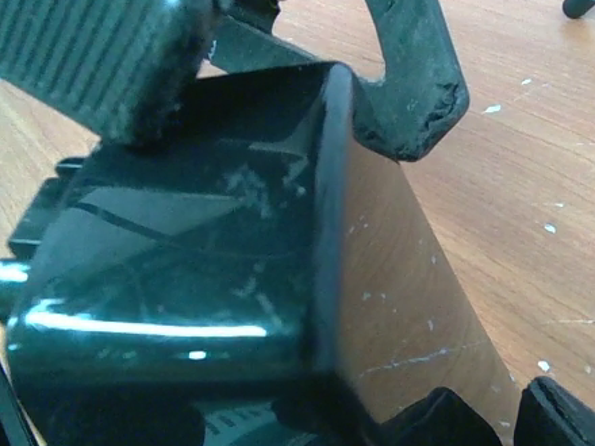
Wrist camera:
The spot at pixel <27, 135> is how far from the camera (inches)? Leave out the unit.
18.1
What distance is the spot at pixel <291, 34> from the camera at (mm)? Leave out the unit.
475
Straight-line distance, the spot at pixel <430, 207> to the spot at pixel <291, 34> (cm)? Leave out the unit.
25.2
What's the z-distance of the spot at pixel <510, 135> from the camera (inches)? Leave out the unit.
12.7
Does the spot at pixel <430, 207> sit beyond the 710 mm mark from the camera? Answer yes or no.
No.
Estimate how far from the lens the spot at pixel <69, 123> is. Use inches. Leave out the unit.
18.0
